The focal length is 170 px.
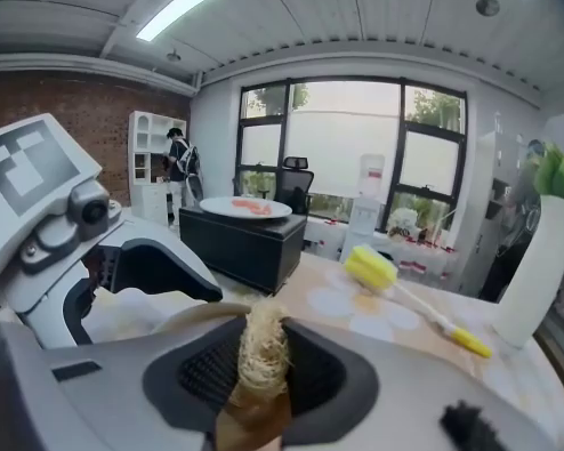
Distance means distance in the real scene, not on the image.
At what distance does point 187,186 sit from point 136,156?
1017 millimetres

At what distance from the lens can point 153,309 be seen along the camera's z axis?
0.165 m

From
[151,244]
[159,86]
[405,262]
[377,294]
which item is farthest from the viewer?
[159,86]

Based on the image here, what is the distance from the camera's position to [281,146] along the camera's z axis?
2.687m

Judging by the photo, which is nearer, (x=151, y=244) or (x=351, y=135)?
(x=151, y=244)

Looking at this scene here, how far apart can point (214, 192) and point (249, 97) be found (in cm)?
191.1

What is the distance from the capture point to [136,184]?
6.720 ft

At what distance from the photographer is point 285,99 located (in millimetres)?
2446

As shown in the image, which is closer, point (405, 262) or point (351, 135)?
point (405, 262)

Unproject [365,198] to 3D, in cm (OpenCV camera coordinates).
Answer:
(94.3, -31.0, 184.0)

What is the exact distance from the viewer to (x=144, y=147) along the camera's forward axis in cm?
211.9

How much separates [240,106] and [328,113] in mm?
1611

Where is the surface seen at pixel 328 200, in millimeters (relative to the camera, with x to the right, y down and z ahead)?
(727, -394, 2658)

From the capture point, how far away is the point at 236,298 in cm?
22.0

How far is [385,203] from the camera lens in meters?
2.275

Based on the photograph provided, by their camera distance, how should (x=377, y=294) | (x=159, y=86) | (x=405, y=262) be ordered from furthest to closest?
(x=159, y=86), (x=405, y=262), (x=377, y=294)

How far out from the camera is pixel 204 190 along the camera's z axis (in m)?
3.221

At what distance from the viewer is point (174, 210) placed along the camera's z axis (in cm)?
248.5

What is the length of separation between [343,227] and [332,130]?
4.743 ft

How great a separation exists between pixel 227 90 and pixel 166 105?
1.174 m

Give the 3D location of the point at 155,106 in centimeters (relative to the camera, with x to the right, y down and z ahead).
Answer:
(-216.0, -212.9, 222.4)

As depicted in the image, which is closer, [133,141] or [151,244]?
[151,244]

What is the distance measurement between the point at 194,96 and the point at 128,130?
154.5 centimetres
